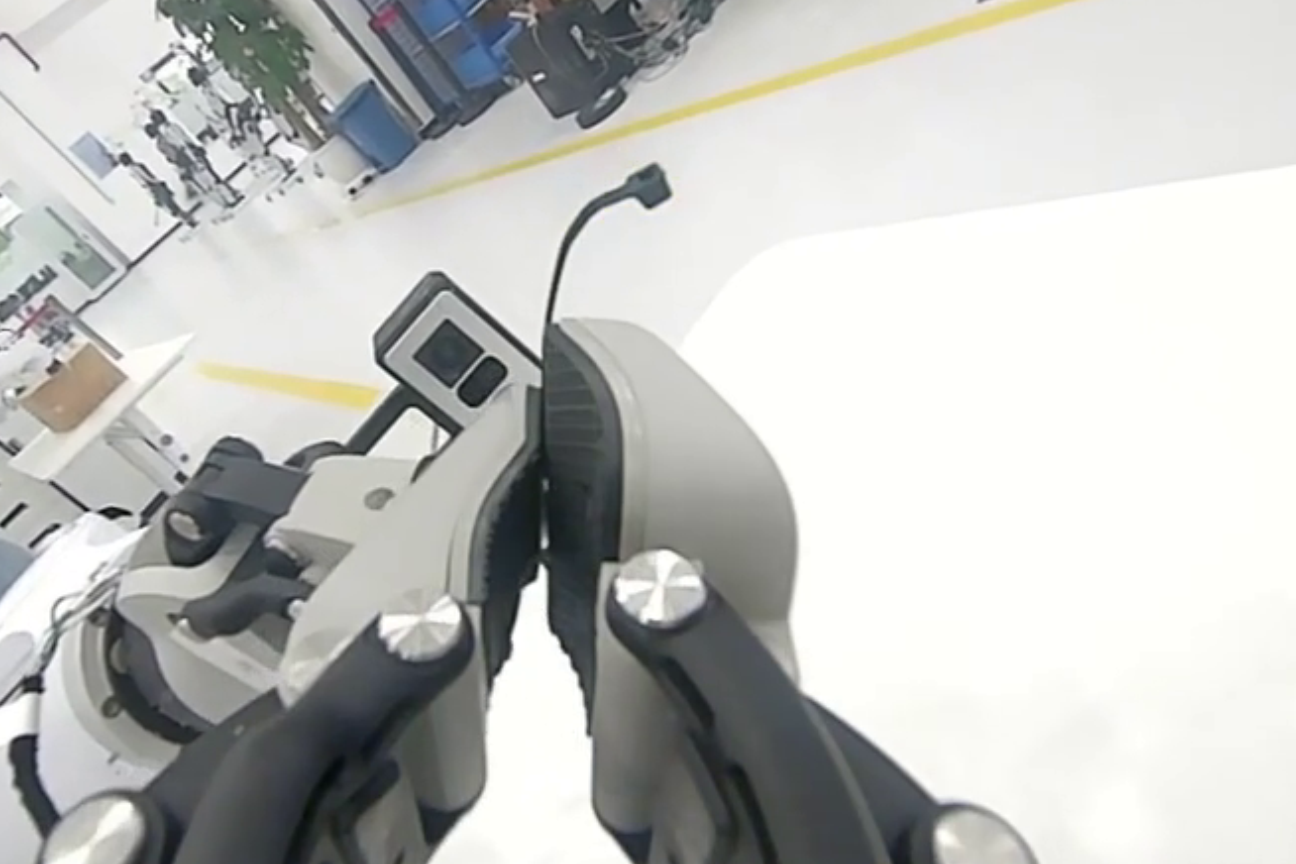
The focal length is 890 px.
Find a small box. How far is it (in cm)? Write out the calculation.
Location: (88, 377)
Edge pixels: (37, 421), (110, 359)
Size in the image = sqrt((110 - 37)**2 + (421 - 359)**2) = 96 px
True size ~ 27.6 cm
Depth = focal length * true size / size in the image = 890 * 27.6 / 96 = 255.9 cm
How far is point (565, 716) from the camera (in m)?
0.469
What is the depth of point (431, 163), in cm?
504.2
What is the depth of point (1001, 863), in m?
0.067
